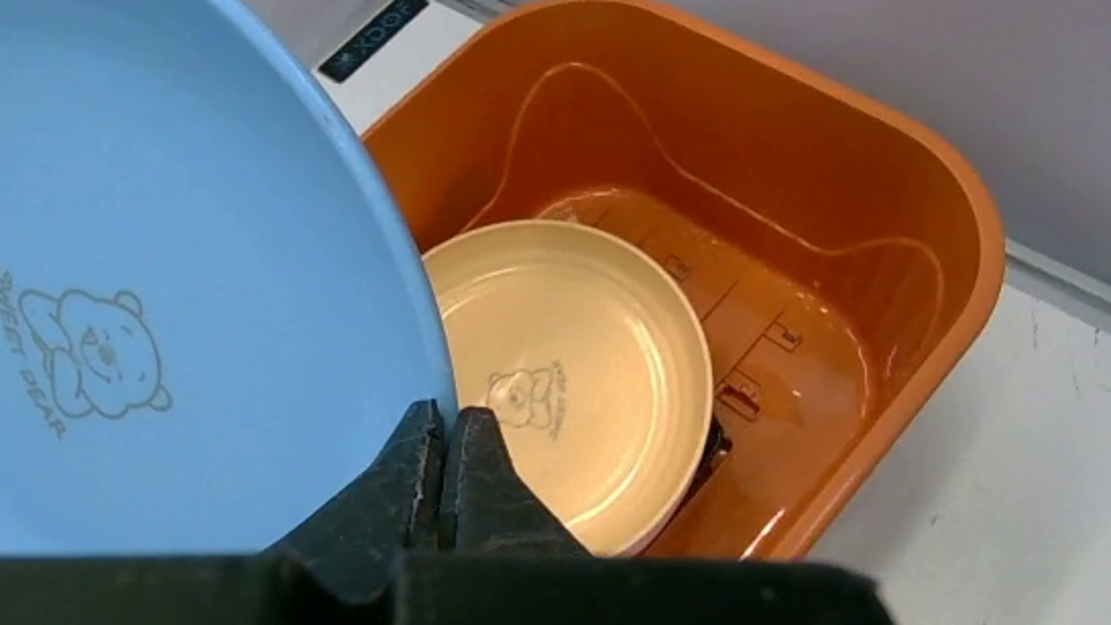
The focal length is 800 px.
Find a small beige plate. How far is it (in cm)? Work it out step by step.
Location: (574, 336)
Edges: (474, 231), (687, 486)
Size in pixels = sqrt((687 - 474)^2 + (486 - 231)^2) = 332 px
Real size ≈ 17.4 cm
Depth = focal length * real size / size in pixels = 800 * 17.4 / 332 = 41.9 cm
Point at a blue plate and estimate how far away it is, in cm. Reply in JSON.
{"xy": [145, 326], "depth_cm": 17.8}
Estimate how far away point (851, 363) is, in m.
0.433
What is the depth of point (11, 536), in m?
0.210
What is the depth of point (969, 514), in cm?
41.1
